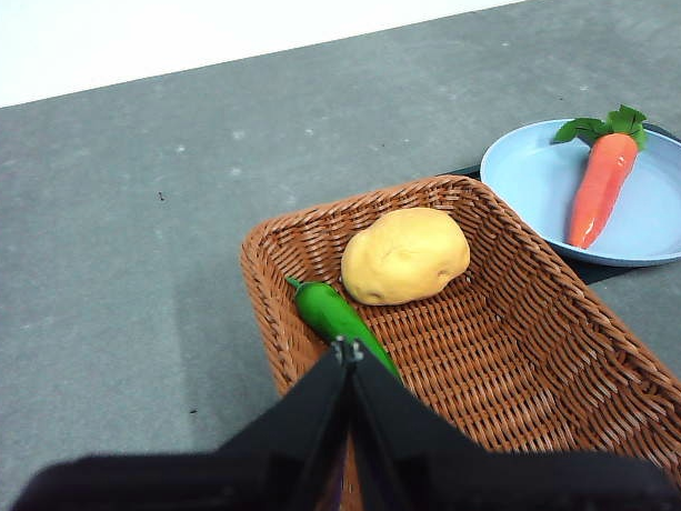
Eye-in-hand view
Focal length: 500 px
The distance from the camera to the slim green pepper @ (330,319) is thirteen inches.
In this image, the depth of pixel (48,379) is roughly fourteen inches.
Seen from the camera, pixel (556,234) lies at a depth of seventeen inches.
